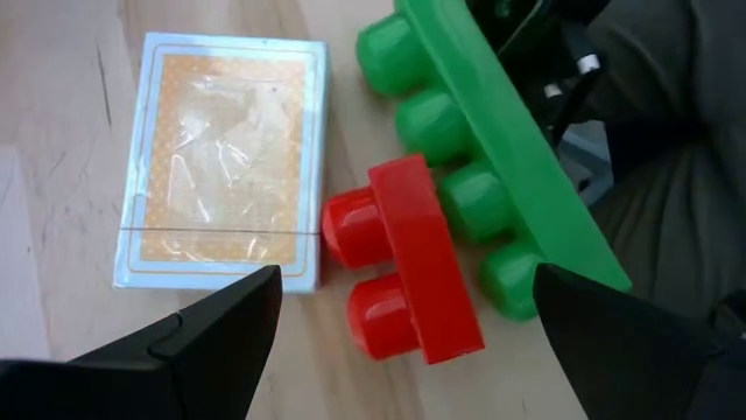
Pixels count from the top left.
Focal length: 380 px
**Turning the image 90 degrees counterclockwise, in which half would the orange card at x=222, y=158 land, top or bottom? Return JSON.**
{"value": "bottom"}

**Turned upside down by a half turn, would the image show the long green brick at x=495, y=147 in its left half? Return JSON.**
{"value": "yes"}

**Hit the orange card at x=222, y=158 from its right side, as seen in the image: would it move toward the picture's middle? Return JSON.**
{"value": "no"}

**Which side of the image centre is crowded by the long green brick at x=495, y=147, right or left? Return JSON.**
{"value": "right"}

